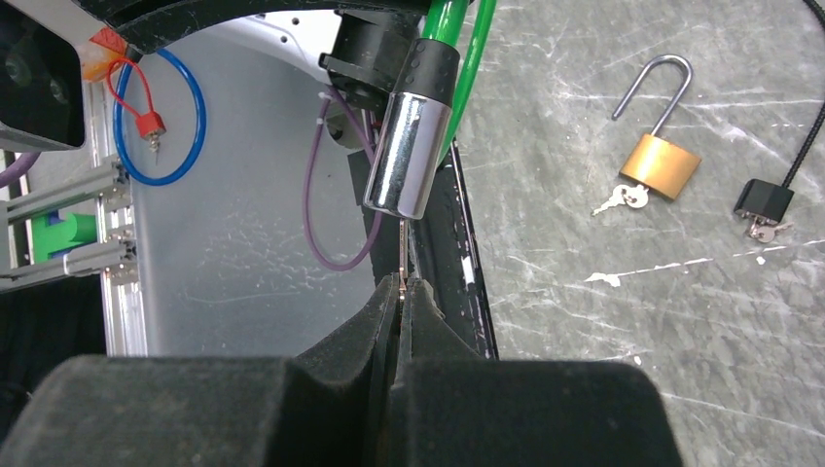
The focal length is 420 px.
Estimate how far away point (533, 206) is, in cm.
45.1
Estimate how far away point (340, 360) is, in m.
0.075
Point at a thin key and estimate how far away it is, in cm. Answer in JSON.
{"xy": [620, 192], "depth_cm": 42.2}
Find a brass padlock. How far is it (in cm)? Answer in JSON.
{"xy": [660, 165], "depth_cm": 39.9}
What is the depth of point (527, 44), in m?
0.464
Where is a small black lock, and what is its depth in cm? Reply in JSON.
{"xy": [766, 198], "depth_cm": 36.7}
